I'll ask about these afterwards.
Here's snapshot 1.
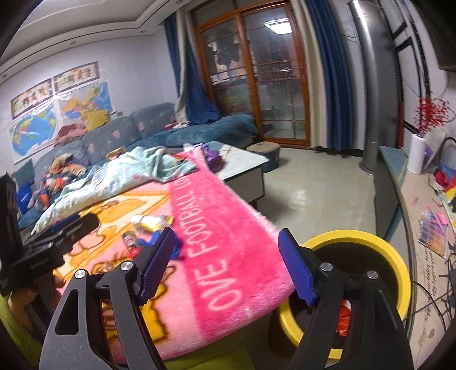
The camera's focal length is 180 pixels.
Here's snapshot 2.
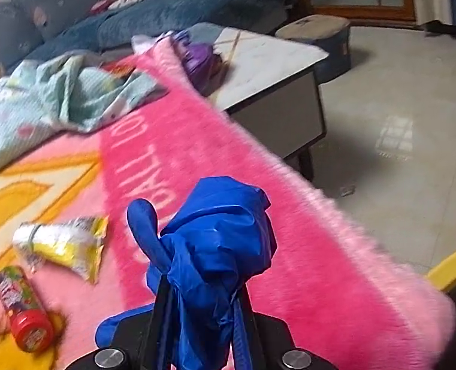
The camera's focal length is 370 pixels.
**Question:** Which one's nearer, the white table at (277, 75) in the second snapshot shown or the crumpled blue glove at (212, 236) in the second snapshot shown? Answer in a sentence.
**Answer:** Of the white table at (277, 75) in the second snapshot shown and the crumpled blue glove at (212, 236) in the second snapshot shown, the one in front from the camera's view is the crumpled blue glove.

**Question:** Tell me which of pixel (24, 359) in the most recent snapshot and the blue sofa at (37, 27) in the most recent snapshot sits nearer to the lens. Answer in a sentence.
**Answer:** Looking at pixel (24, 359) in the most recent snapshot and the blue sofa at (37, 27) in the most recent snapshot, the camera sits closer to pixel (24, 359) in the most recent snapshot.

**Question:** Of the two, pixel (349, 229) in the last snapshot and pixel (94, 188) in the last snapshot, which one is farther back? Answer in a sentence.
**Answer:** From the camera's viewpoint, the farther of pixel (349, 229) in the last snapshot and pixel (94, 188) in the last snapshot is pixel (94, 188) in the last snapshot.

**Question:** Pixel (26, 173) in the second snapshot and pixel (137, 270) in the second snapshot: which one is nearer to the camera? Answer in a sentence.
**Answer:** Between pixel (26, 173) in the second snapshot and pixel (137, 270) in the second snapshot, the one that comes first in depth is pixel (137, 270) in the second snapshot.

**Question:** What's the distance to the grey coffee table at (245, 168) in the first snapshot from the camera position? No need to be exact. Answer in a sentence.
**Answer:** The camera's distance to the grey coffee table at (245, 168) in the first snapshot comes out to 924 millimeters.

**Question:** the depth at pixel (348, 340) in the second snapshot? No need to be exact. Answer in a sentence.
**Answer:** The estimated depth of pixel (348, 340) in the second snapshot from the camera is 195 millimeters.

